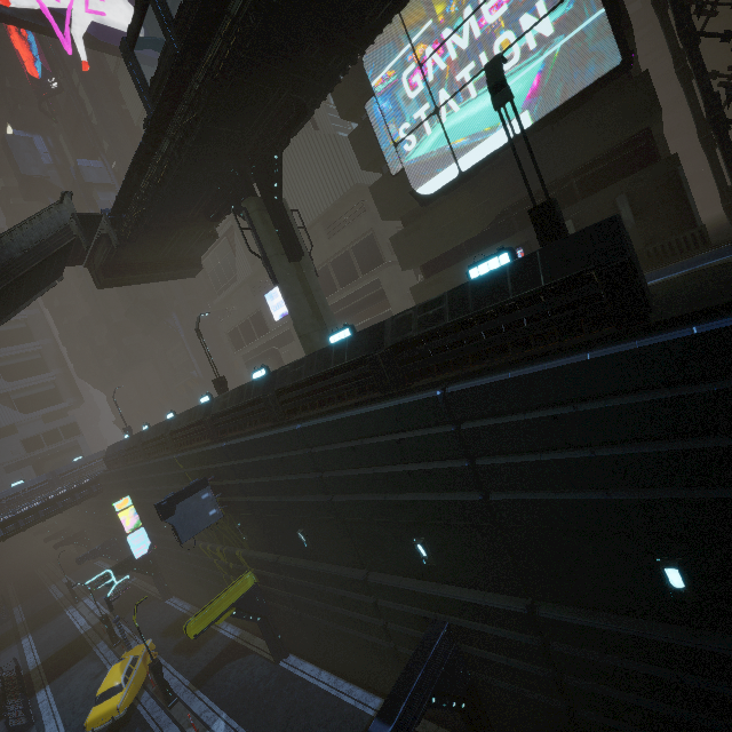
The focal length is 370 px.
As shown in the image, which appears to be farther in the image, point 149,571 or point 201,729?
point 149,571

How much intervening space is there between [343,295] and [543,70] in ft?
61.4

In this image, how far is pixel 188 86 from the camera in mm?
12195

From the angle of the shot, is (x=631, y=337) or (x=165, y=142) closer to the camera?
(x=631, y=337)

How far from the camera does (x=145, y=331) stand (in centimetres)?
4938

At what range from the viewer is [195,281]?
47.4 metres

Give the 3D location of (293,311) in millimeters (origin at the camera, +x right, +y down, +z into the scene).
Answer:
(-3116, -2331, 15703)

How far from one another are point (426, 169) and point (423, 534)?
1627cm

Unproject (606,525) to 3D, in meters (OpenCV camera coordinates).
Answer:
(4.85, 3.22, 7.38)

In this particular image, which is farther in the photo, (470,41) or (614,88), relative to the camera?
(470,41)

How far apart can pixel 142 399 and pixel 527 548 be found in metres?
70.2

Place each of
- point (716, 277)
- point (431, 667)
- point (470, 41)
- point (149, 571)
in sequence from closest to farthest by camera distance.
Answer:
point (716, 277), point (431, 667), point (470, 41), point (149, 571)

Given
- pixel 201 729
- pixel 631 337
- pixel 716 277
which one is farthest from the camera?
pixel 201 729

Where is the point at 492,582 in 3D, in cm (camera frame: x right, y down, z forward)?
(342, 586, 989)

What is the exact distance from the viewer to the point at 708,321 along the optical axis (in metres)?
5.68

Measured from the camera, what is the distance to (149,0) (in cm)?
1184

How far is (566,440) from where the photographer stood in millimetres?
7355

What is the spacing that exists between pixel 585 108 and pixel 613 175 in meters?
2.97

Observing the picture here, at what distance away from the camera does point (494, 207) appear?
16812 millimetres

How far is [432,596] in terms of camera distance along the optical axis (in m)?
11.2

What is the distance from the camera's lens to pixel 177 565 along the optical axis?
2767cm

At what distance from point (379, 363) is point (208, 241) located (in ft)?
57.5

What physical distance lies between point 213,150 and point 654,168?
54.8 ft
